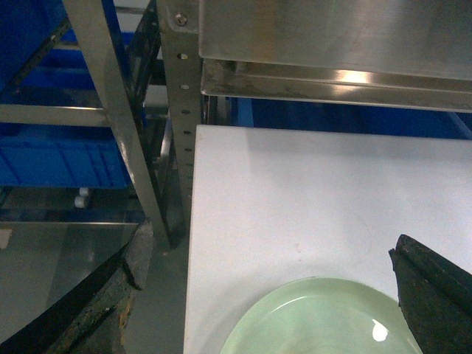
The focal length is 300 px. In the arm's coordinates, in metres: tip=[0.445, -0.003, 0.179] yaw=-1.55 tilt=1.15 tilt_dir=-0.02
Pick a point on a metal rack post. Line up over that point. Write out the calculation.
Metal rack post: at (178, 110)
Spot straight below the gripper: (240, 323)
Offset right in the image ≈ -0.085 m
Offset up in the image ≈ 0.314 m
Image right, in the arm's axes = (cos(yaw), sin(yaw)) = (cos(-1.55), sin(-1.55)) = (0.021, -1.000)
Image up, in the arm's axes = (-sin(yaw), cos(yaw)) = (1.000, 0.021)
Move = offset right × image right + offset up × image up = -0.085 × (0.021, -1.000) + 0.314 × (1.000, 0.021) = (0.312, 0.092) m
Goal = tip + move = (0.445, -0.003) + (0.312, 0.092) = (0.757, 0.089) m
Distance to move = √(0.312² + 0.092²) = 0.325 m
Lined up to begin with (within 0.02 m)? 0.325 ≥ 0.02, so no
